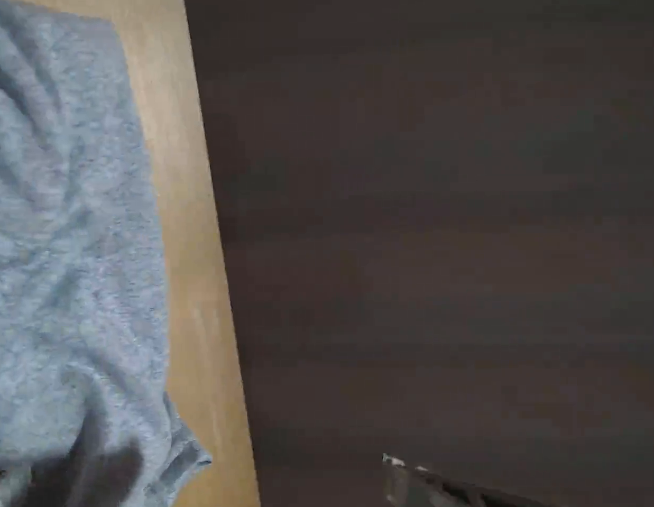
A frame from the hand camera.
Query: Camera distance of the spot at pixel column 130, row 183?
Result: 17.4 centimeters
Query: Can you measure the spot at pixel column 403, row 29 to the spot at pixel column 130, row 183?
Result: 67.5 centimeters
Query: Please report the distance between the lens and the spot at pixel column 643, row 125.
Result: 72.0 centimeters
Query: What's the camera-distance offset of the spot at pixel column 233, row 6 beyond the spot at pixel column 95, row 247?
Result: 63.2 centimeters
Query: Can you measure the spot at pixel column 95, row 247 to the spot at pixel column 233, row 6?
Result: 73.7 centimeters
Query: The spot at pixel column 38, row 284: more than 8 centimeters from the lens or not?
Result: yep
Query: If I'm looking through this camera, how far away is the spot at pixel column 403, row 29?
Result: 75.8 centimeters
